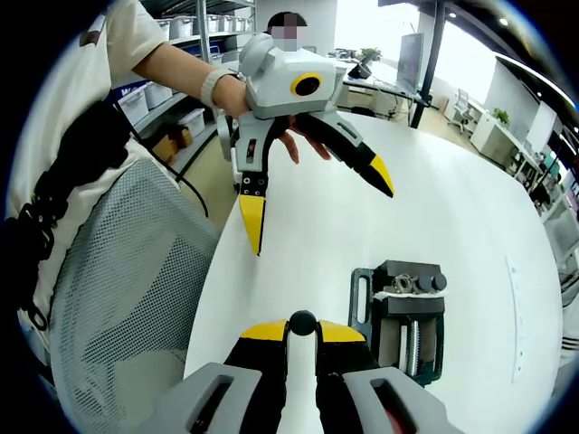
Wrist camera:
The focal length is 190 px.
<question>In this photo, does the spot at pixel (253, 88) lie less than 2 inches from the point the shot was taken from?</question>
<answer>No.</answer>
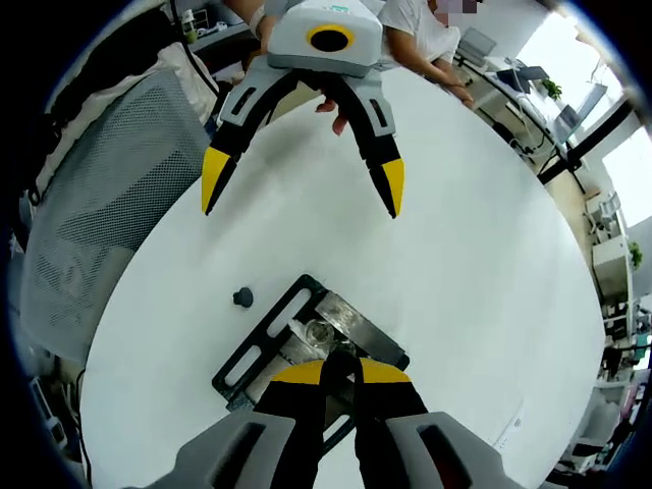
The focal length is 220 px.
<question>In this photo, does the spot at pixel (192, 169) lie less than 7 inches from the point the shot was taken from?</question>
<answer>No.</answer>
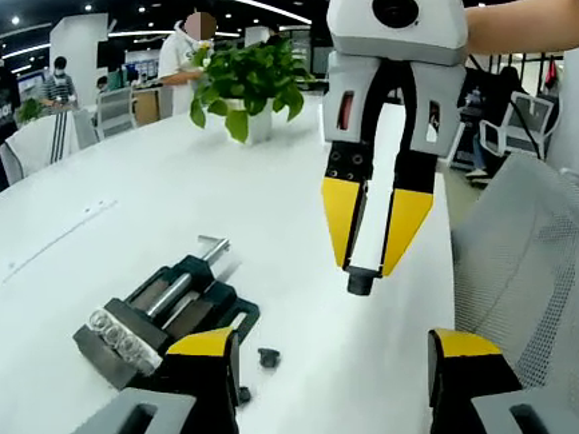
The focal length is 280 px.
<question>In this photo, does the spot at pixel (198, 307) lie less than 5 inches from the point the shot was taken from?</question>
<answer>No.</answer>
